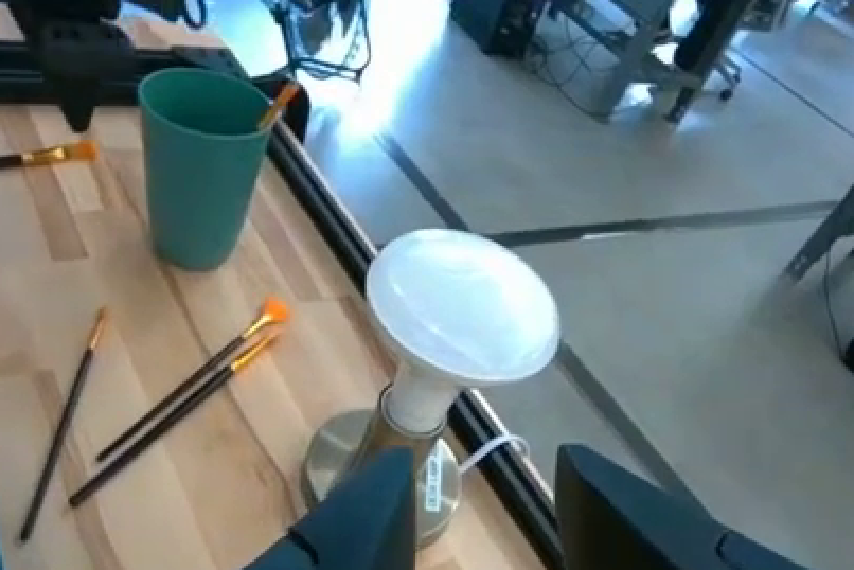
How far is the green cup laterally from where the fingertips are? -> left by 15.3 centimetres
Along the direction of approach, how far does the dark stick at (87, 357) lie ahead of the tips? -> 30.6 centimetres
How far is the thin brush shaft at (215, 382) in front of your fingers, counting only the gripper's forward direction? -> 31.8 centimetres
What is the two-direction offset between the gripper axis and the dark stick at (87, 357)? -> left by 22.7 centimetres; down by 9.1 centimetres
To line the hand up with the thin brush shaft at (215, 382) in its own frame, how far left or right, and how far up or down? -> left by 15.4 centimetres; down by 11.3 centimetres
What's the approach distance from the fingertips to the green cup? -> 35.2 centimetres
